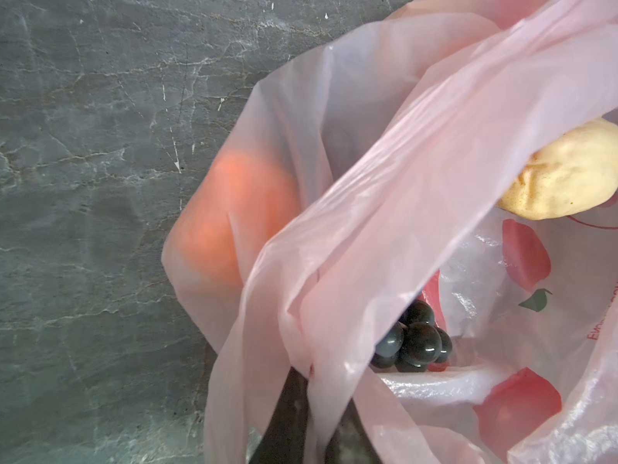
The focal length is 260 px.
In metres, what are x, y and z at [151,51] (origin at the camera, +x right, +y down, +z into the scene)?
(-0.091, -0.098, 0.149)

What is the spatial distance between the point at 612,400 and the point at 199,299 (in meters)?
0.185

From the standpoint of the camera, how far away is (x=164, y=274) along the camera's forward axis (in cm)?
13.2

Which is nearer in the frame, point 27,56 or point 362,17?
point 27,56

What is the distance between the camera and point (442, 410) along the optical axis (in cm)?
13.8

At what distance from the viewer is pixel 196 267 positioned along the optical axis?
0.442ft

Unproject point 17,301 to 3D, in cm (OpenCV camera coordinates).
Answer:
(-12.5, 2.8, 11.6)

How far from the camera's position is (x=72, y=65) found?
0.137 meters

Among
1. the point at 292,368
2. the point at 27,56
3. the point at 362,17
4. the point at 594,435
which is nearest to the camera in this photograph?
the point at 292,368

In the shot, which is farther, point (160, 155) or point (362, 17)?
point (362, 17)

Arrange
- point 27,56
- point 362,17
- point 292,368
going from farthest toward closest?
1. point 362,17
2. point 27,56
3. point 292,368

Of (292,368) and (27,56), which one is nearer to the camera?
(292,368)

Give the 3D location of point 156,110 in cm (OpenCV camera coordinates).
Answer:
(-8.5, -6.3, 14.4)

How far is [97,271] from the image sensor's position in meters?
0.125

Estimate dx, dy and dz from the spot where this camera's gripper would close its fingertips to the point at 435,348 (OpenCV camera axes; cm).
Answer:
(6.0, 0.5, 3.0)

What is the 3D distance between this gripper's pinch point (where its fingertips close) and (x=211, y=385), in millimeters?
60

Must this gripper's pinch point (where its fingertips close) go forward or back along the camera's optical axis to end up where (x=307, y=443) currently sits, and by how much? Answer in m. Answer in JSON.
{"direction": "back", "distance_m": 0.032}

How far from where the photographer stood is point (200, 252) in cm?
13.6

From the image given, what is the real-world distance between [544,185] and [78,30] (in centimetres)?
26.0

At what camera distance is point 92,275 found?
0.409 ft

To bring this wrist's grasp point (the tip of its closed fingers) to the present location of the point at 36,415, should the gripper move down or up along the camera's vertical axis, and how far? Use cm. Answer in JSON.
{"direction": "down", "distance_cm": 2.3}

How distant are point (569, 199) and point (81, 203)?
0.796ft

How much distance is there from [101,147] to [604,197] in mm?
255

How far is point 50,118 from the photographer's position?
0.131 meters

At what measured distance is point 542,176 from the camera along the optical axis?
12.8cm

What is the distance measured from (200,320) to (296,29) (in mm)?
186
